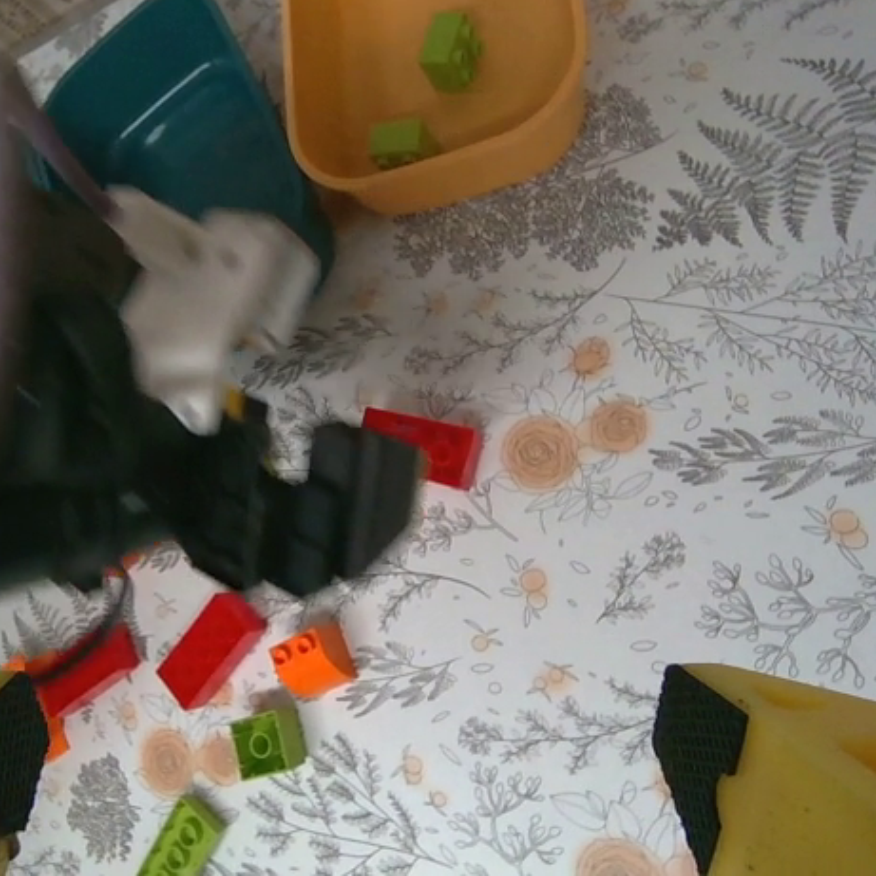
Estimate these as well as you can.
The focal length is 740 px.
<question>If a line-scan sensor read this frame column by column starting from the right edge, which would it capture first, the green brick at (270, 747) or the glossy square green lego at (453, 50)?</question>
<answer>The glossy square green lego</answer>
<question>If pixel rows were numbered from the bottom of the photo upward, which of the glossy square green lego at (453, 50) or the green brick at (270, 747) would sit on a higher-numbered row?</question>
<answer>The glossy square green lego</answer>
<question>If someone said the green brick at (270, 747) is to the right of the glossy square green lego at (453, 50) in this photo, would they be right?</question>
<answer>No</answer>
